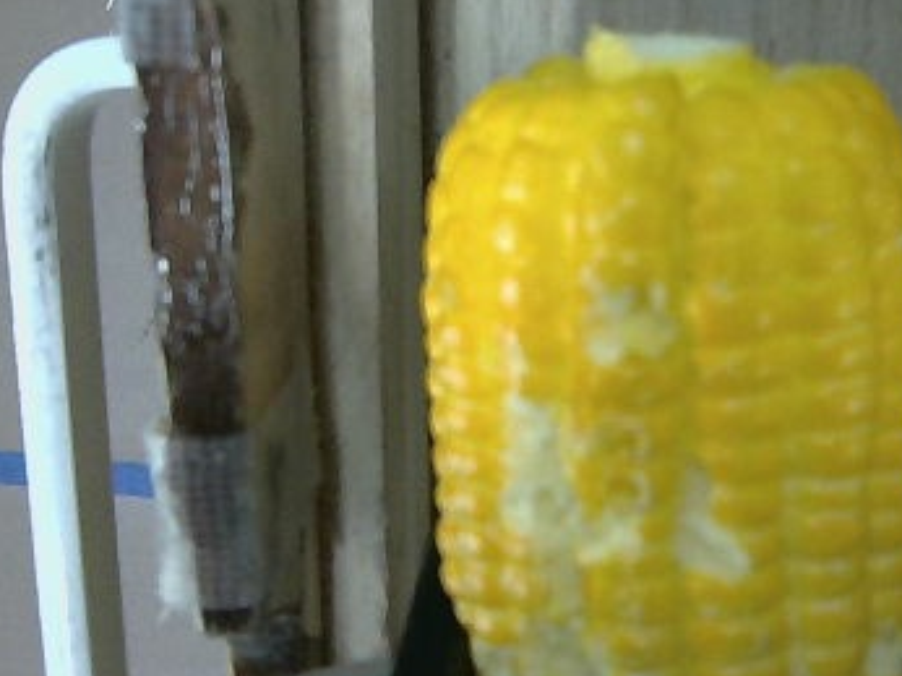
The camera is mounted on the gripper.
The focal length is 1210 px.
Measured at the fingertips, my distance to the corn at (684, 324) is 6.7 cm.
